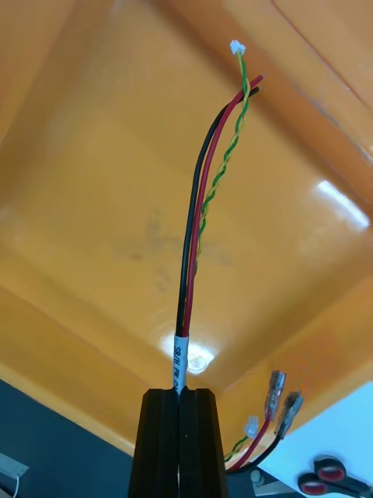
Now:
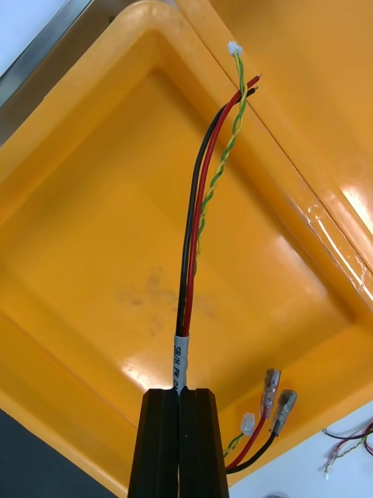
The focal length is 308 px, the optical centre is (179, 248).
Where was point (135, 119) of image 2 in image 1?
[93, 29]
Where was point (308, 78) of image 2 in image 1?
out of view
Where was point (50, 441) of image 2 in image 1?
[62, 412]
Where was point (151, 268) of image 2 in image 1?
[145, 213]
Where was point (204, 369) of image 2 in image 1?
[226, 325]
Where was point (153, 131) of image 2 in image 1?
[117, 41]
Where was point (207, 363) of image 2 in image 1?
[228, 317]
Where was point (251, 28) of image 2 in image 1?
out of view
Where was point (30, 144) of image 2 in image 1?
out of view
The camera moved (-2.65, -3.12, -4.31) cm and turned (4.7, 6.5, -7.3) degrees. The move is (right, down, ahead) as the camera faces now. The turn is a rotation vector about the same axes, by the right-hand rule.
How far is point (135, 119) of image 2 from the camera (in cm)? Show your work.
In image 1: (93, 29)
Lens distortion: small
With the camera's turn undone = (93, 29) rotated by (-4.7, -6.5, 7.3) degrees = (87, 48)
Parallax in y = 48 - 119 = -71 px
Pixels from centre = 48 - 248 = -200 px
Depth = (focal length * move down - pixels from centre * move ahead) / parallax = (308 * (-3.12) - (-200) * (-4.31)) / (-71) = (-960.96 - 862) / (-71) = -1822.96 / (-71) = 25.7 cm
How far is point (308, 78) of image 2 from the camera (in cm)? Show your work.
In image 1: out of view, so can't triangulate
Estimated depth ≈ 24.1 cm
